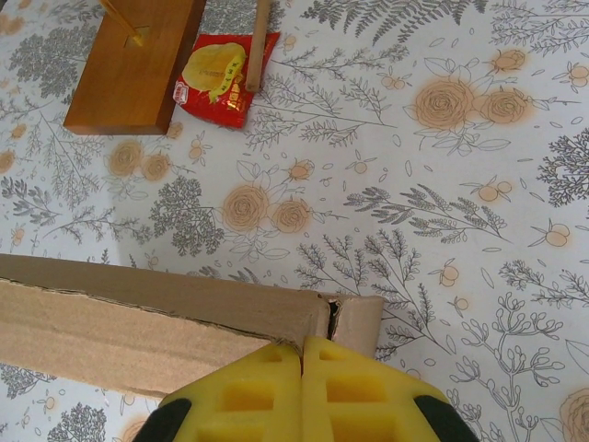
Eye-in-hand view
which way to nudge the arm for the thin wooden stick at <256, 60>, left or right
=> Left
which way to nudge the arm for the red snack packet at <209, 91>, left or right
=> Left
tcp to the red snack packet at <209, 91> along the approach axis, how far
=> 26.4 cm
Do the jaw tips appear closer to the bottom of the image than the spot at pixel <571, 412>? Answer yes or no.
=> No
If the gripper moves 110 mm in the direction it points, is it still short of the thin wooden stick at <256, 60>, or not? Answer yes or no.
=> Yes
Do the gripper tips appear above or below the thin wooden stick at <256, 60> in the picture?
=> Below
